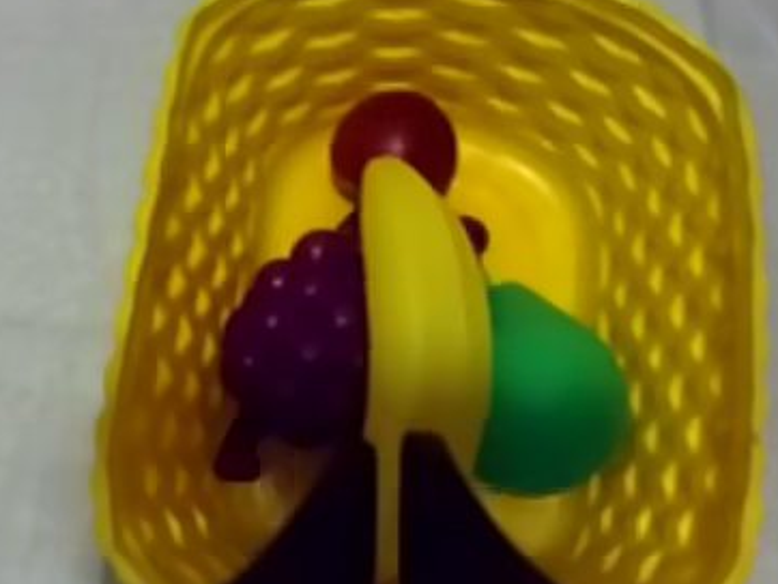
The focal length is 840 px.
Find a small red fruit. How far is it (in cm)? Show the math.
Position in the image: (396, 134)
Edges: (329, 155), (454, 137)
Size in pixels = sqrt((454 - 329)^2 + (155 - 137)^2) = 126 px
True size ≈ 4.7 cm
Depth = focal length * true size / size in pixels = 840 * 4.7 / 126 = 31.3 cm
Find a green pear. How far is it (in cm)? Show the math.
Position in the image: (546, 396)
Edges: (550, 495), (564, 311)
Size in pixels = sqrt((564 - 550)^2 + (495 - 311)^2) = 185 px
True size ≈ 6.3 cm
Depth = focal length * true size / size in pixels = 840 * 6.3 / 185 = 28.6 cm
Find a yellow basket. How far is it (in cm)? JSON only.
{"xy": [688, 192], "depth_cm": 28.2}
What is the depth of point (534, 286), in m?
0.333
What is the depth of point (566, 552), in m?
0.295
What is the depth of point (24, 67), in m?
0.330
